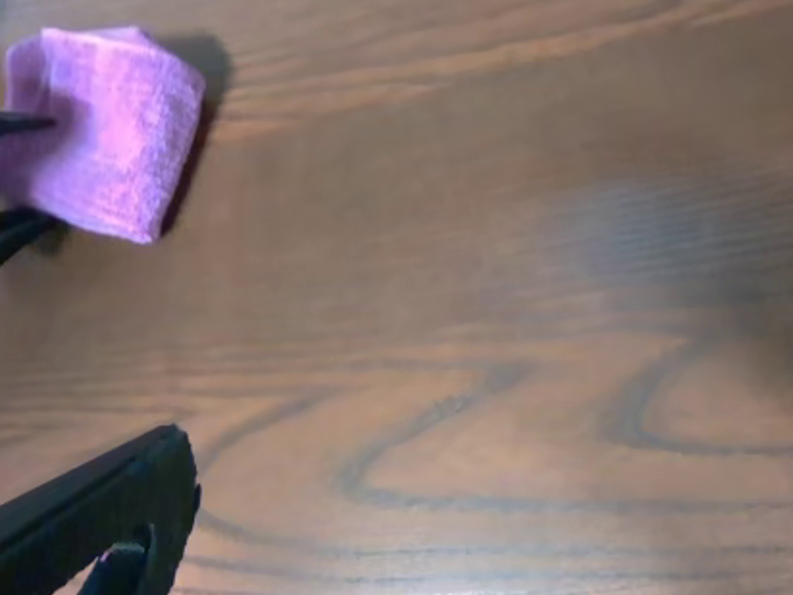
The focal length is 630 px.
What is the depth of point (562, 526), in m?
0.28
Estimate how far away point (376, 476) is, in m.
0.31
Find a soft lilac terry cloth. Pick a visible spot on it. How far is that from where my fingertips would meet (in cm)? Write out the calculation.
Where the fingertips would meet: pixel (489, 480), depth ≈ 9.5 cm
Soft lilac terry cloth: pixel (93, 168), depth ≈ 39.9 cm
Forward = object depth − fingertip depth = 39.9 − 9.5 = 30.4 cm
Right of the fingertips ≈ -25.6 cm
Down from the fingertips ≈ -8.8 cm
Distance = √(forward² + right² + down²) = √(30.4² + (-25.6)² + (-8.8)²) = 40.7 cm
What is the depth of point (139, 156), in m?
0.39
